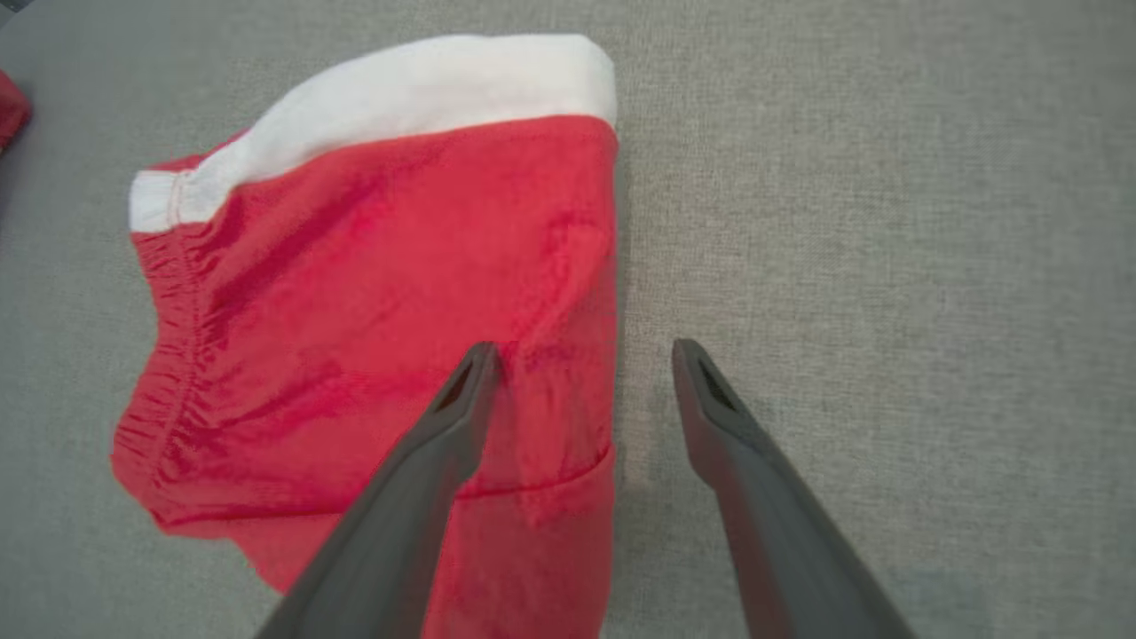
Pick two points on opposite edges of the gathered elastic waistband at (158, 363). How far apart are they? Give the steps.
Real size ≈ 8.4 cm
Edge pixels: (146, 502), (171, 231)
Apparent size = √((171 − 146)² + (502 − 231)²) = 272 px
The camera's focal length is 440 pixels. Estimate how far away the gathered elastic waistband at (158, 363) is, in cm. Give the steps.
Distance = focal length × real size ÷ apparent size = 440 × 8.4 ÷ 272 = 13.6 cm
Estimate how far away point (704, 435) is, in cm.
8.6
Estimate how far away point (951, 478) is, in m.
0.122
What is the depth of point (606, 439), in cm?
12.3
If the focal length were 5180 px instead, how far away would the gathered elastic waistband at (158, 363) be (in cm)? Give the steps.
Distance = focal length × real size ÷ apparent size = 5180 × 8.4 ÷ 272 = 160.0 cm
